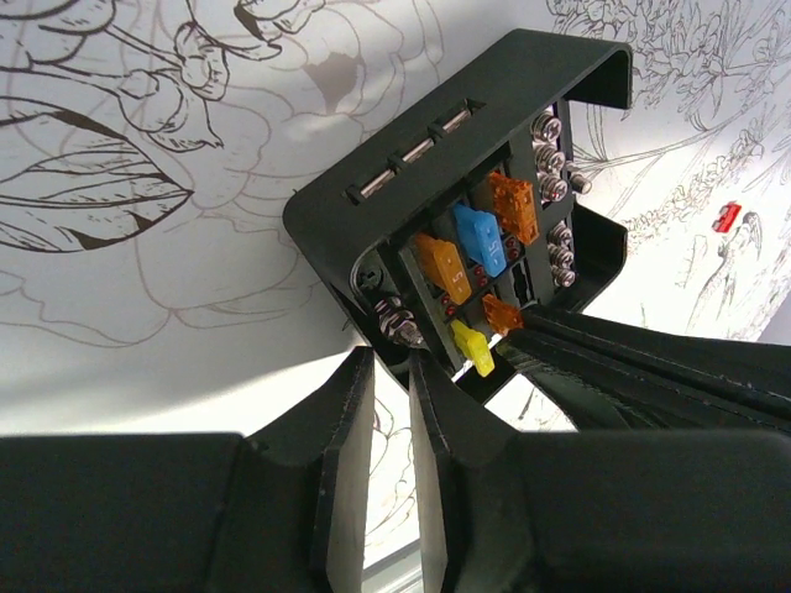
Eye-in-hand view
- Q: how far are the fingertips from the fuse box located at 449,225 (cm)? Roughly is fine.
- 5 centimeters
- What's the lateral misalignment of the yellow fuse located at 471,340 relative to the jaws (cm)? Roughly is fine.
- Right by 3 centimeters
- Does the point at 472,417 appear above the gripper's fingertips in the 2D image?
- No
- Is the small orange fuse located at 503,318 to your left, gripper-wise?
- No
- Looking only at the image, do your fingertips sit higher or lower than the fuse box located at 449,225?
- Lower
